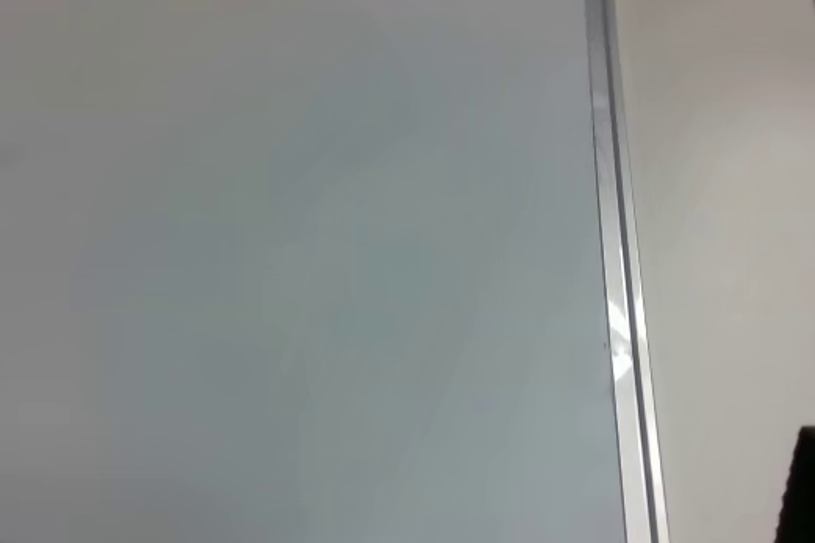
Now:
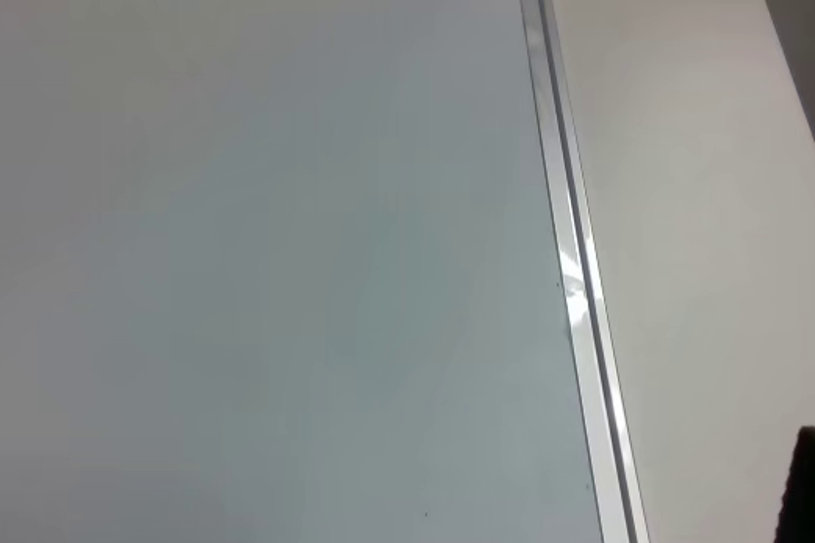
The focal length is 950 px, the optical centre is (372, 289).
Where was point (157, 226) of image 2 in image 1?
[229, 258]
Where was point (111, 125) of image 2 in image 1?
[194, 161]
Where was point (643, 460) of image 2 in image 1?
[675, 519]
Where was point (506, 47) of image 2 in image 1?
[571, 107]
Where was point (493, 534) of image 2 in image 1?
out of view
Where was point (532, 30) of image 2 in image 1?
[598, 92]
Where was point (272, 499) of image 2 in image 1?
[317, 526]
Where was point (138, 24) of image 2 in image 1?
[225, 66]
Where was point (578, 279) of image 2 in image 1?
[624, 336]
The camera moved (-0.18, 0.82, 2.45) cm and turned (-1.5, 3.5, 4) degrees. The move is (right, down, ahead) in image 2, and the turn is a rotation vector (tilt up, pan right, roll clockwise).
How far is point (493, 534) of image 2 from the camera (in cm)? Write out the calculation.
Same point in image 1: out of view, so can't triangulate
Depth ≈ 36.4 cm
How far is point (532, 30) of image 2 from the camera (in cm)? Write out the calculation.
Same point in image 1: (598, 92)
Lens distortion: small
Without the rotation = (598, 92) rotated by (1.5, -3.5, -4) degrees = (524, 55)
Shift in y = 55 - 30 = 25 px
Pixels from centre = 55 - 289 = -234 px
Depth = (focal length · move down - pixels from centre · move ahead) / shift = (950 · 0.82 - (-234) · 2.45) / 25 = (779 - (-573.3)) / 25 = 1352.3 / 25 = 54.1 cm
